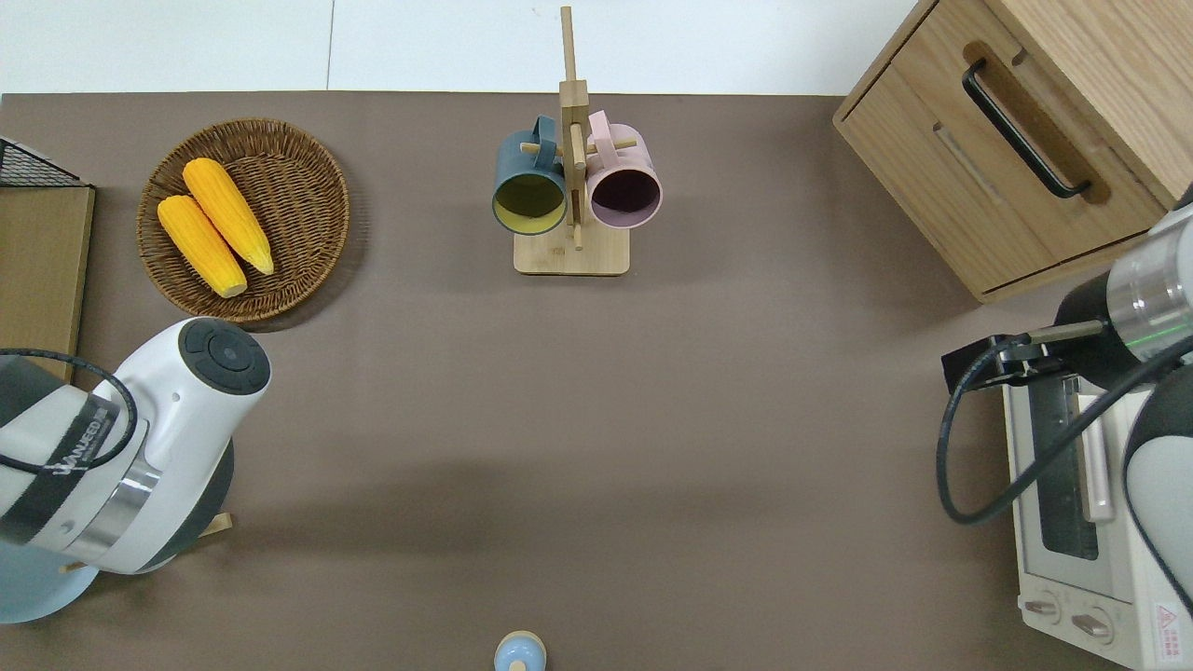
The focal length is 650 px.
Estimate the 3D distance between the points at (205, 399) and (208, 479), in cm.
5.8
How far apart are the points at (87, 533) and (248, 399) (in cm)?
12.2
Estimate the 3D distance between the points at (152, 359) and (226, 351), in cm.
4.6
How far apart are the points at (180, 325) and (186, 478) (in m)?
0.110
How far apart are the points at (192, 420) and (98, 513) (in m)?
0.074
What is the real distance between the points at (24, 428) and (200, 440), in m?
0.094
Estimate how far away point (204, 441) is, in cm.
45.1
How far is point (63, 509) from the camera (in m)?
0.393
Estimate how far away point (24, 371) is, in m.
0.399
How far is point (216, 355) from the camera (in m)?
0.463
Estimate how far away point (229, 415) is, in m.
0.465
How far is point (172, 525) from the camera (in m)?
0.430
